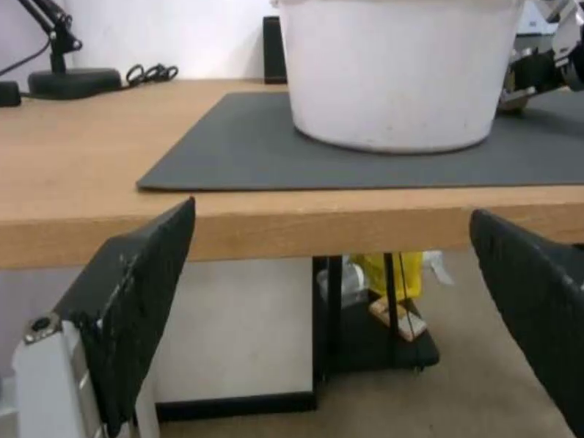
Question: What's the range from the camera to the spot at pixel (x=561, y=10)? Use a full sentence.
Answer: The scene depth at the spot at pixel (x=561, y=10) is 36.8 centimeters.

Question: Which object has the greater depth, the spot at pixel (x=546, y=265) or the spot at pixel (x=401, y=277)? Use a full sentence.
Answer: Of the pair the spot at pixel (x=546, y=265) and the spot at pixel (x=401, y=277), the one farther out is the spot at pixel (x=401, y=277).

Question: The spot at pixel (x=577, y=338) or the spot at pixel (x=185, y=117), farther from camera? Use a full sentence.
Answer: Of the spot at pixel (x=577, y=338) and the spot at pixel (x=185, y=117), the camera is farther from the spot at pixel (x=185, y=117).

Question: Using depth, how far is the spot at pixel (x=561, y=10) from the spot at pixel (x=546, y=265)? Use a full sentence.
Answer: A string stretched from the spot at pixel (x=561, y=10) to the spot at pixel (x=546, y=265) would measure 39.5 centimeters.

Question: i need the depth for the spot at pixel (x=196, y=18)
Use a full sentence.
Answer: The spot at pixel (x=196, y=18) has a depth from the camera of 80.0 centimeters.

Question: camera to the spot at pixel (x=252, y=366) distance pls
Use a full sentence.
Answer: From where the picture was taken, the spot at pixel (x=252, y=366) is about 106.6 centimeters away.

